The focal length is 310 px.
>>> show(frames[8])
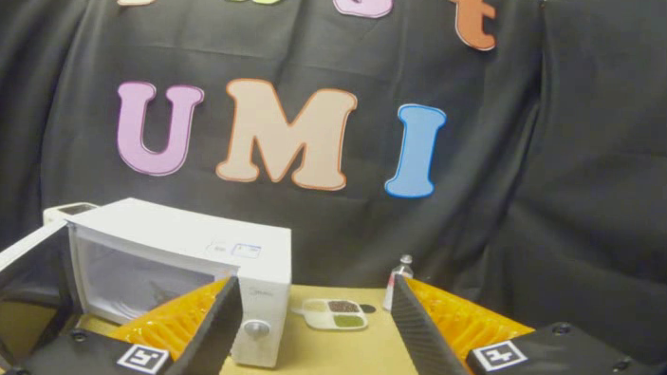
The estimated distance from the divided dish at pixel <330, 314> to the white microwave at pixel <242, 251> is 362 millimetres.
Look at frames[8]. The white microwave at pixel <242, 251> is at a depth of 511 millimetres.
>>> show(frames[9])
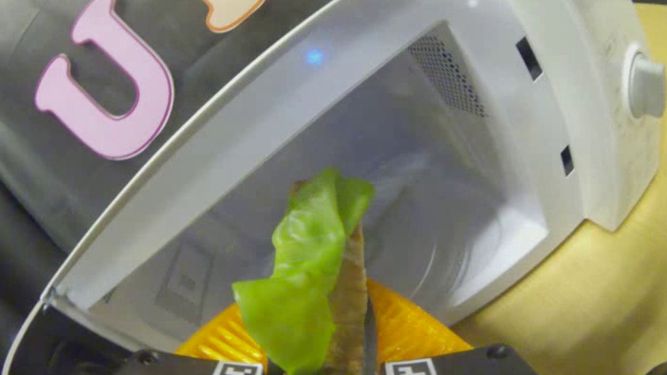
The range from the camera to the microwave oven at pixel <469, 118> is 164 millimetres.
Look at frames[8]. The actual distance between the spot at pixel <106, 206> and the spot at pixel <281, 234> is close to 400 millimetres.
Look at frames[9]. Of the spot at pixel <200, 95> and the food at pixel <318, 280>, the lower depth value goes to the food at pixel <318, 280>.
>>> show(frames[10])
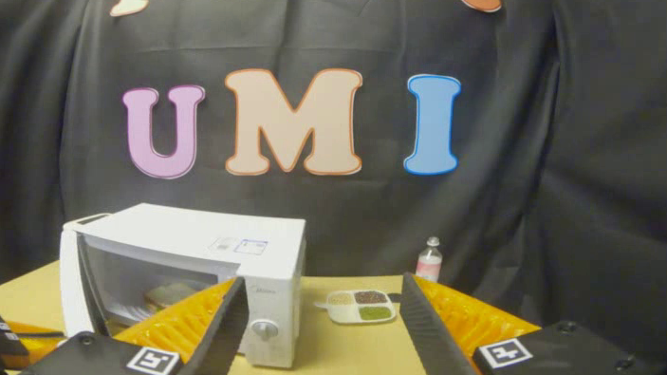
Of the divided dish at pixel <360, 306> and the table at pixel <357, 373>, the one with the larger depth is the divided dish.
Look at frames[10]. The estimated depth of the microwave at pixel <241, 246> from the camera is 484 millimetres.
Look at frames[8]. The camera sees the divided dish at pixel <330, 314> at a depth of 727 millimetres.
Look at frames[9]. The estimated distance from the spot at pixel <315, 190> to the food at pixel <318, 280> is 45 millimetres.
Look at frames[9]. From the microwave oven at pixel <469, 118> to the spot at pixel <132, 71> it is 506 millimetres.
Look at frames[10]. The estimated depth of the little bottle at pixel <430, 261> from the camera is 723 millimetres.
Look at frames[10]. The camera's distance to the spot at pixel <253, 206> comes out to 817 millimetres.
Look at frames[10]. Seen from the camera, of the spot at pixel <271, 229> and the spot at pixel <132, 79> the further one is the spot at pixel <132, 79>.
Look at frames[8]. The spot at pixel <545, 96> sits 857 millimetres from the camera.
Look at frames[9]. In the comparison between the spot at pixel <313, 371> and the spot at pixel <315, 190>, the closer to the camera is the spot at pixel <313, 371>.
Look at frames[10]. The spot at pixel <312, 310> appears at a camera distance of 685 millimetres.
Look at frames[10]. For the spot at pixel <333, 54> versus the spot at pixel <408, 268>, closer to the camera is the spot at pixel <333, 54>.
